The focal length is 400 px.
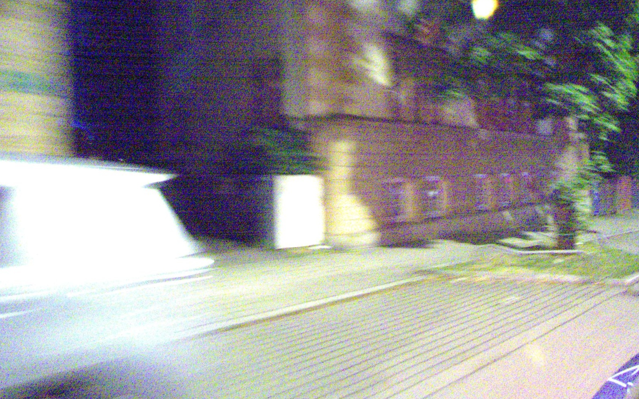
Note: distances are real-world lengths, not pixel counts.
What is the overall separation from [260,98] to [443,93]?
5092 mm

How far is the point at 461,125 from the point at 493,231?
10.3 feet

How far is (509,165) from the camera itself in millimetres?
12846

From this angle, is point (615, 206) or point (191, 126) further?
point (615, 206)

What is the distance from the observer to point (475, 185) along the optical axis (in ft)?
37.7

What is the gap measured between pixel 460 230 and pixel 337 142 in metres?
4.90

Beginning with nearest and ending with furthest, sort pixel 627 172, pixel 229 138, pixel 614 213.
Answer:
pixel 229 138 < pixel 614 213 < pixel 627 172

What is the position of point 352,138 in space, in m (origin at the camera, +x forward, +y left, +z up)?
(8.26, -0.67, 1.22)

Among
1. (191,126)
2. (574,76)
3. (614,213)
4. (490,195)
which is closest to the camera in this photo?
(574,76)

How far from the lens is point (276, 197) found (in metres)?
7.85

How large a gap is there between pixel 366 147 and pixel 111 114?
19735 mm

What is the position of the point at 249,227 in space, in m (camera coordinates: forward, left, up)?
(8.68, 1.52, -0.58)

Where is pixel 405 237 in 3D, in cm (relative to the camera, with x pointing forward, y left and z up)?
(941, -197, -83)

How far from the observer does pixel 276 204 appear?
7.84m

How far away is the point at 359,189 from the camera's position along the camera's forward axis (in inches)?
333

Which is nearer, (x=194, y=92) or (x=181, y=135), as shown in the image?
(x=194, y=92)

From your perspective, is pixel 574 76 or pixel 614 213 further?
pixel 614 213

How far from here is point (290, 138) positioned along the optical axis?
325 inches

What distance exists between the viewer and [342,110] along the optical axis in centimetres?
803

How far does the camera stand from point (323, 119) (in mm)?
8130

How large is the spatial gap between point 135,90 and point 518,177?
20662mm

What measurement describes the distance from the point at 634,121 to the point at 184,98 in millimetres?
21080

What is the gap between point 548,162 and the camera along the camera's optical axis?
14.7m
